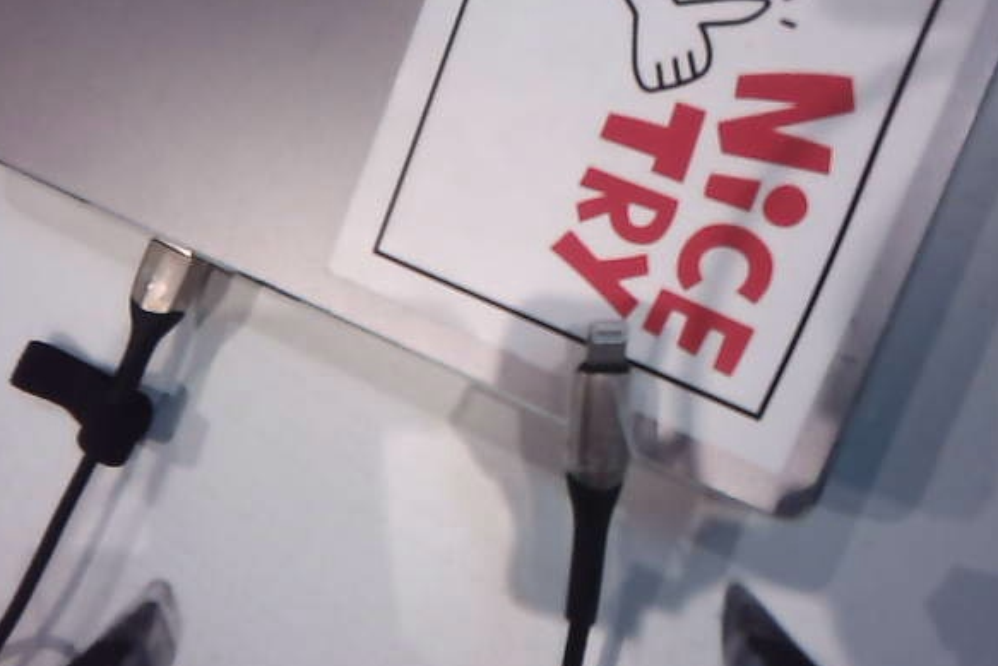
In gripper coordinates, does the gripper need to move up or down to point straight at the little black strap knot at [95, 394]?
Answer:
Down.
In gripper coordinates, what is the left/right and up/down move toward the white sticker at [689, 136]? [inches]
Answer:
1.5 inches to the right / 1.7 inches up.
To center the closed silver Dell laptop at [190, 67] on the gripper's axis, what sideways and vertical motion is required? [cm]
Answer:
6.1 centimeters to the left / 4.4 centimeters up.
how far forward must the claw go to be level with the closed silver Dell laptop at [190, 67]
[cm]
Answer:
10.6 centimeters.
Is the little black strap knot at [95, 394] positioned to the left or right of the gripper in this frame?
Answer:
Left.
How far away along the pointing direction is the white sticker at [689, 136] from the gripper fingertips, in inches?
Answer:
2.4 inches.
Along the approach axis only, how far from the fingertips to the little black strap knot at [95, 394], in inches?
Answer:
3.6 inches.
